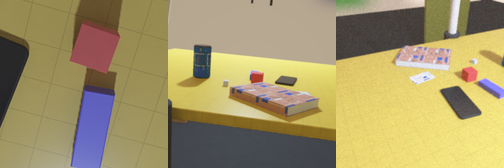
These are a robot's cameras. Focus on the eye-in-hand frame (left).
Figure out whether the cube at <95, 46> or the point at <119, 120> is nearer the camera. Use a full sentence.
Of the point at <119, 120> and the cube at <95, 46>, the shallower in depth is the cube at <95, 46>.
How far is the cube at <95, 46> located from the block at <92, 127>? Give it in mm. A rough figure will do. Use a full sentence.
Between the cube at <95, 46> and the block at <92, 127>, the distance is 95 millimetres.
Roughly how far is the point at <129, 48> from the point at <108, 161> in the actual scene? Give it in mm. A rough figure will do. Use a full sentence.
Going straight from the point at <129, 48> to the point at <108, 161> covers 137 millimetres.
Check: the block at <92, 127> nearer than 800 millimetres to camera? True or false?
True.
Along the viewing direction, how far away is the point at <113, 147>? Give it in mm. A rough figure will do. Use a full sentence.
From the viewpoint of this photo, the point at <113, 147> is 415 millimetres away.
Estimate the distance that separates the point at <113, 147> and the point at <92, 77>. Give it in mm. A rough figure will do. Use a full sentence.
The distance from the point at <113, 147> to the point at <92, 77> is 88 millimetres.
